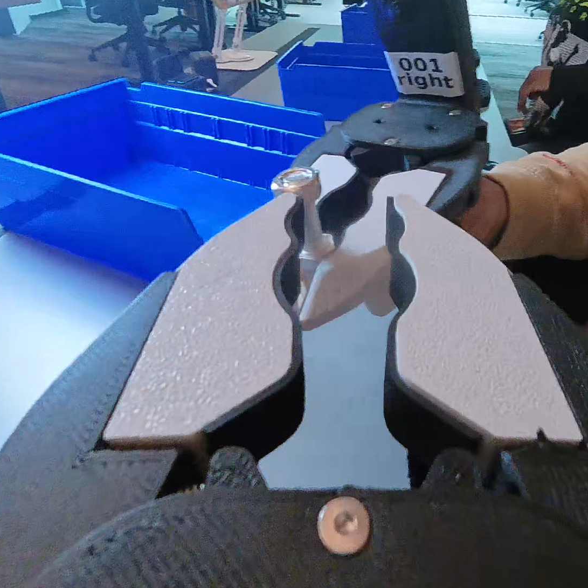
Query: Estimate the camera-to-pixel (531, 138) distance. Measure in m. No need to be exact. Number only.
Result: 0.87
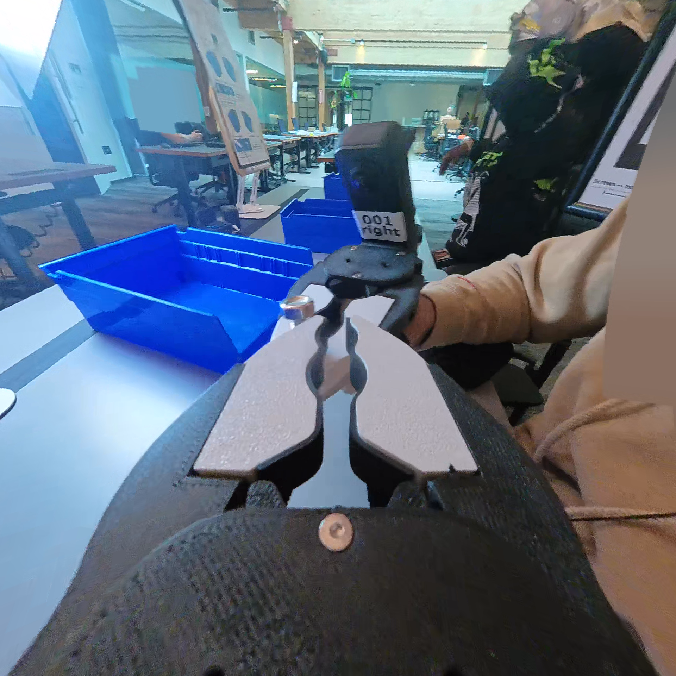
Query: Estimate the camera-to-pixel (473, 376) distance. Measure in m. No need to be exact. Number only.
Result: 0.35
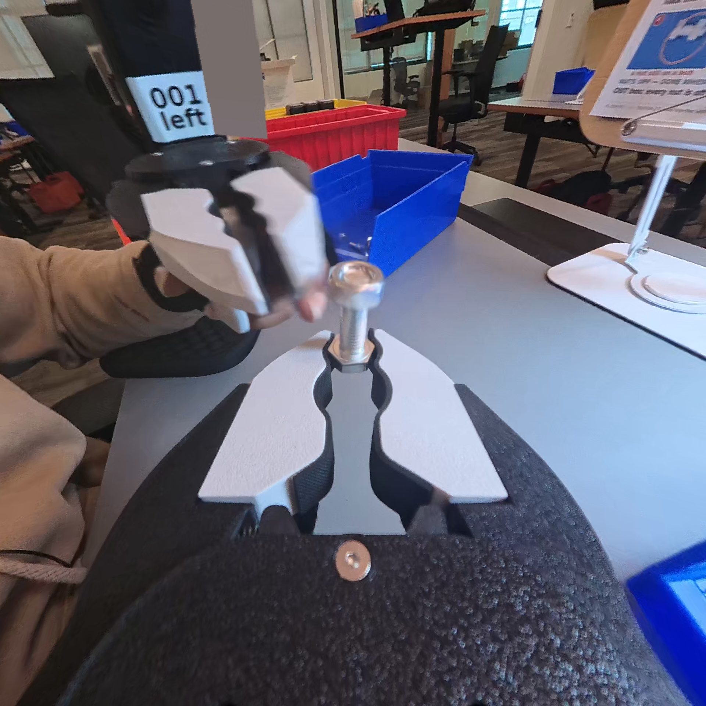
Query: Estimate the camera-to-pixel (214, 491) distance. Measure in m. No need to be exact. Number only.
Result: 0.06
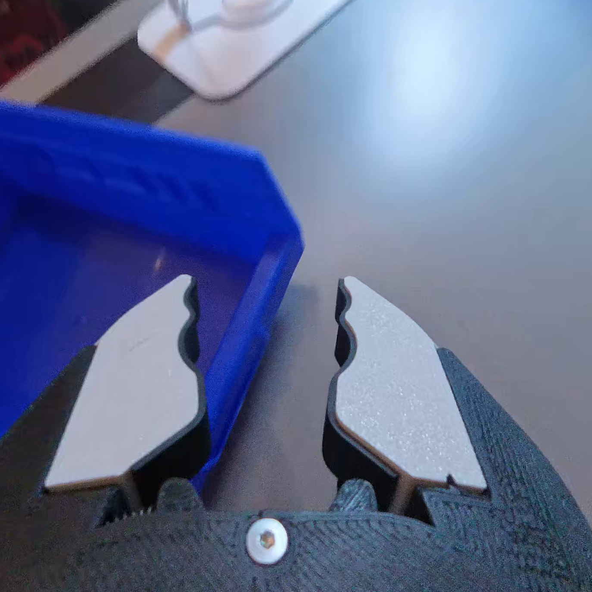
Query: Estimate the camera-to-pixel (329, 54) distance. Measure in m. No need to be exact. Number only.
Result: 0.31
